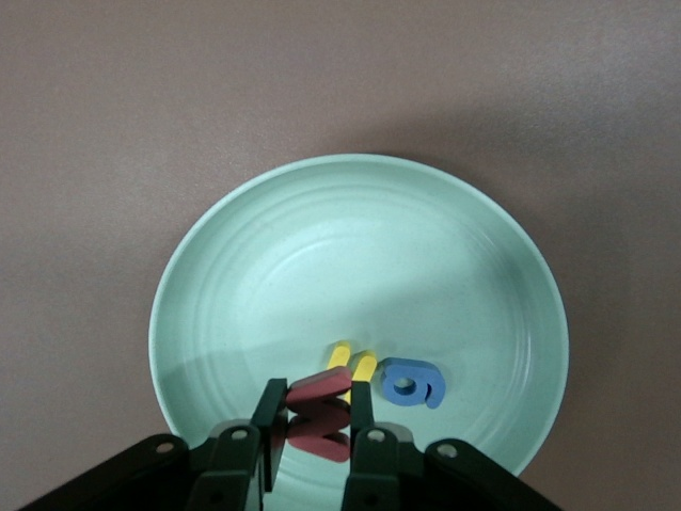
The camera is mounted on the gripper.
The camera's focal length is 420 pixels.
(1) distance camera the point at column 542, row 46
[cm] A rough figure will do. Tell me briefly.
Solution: Roughly 19 centimetres.
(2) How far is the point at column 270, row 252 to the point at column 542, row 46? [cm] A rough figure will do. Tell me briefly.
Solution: That's roughly 16 centimetres.
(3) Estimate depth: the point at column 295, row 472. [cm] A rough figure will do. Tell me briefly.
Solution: Roughly 23 centimetres.
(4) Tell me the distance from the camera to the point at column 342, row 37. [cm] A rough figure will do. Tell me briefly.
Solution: I'd say 19 centimetres.
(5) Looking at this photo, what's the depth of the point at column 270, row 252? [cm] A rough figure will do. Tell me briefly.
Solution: About 21 centimetres.
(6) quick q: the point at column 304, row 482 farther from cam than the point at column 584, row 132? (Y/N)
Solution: Y
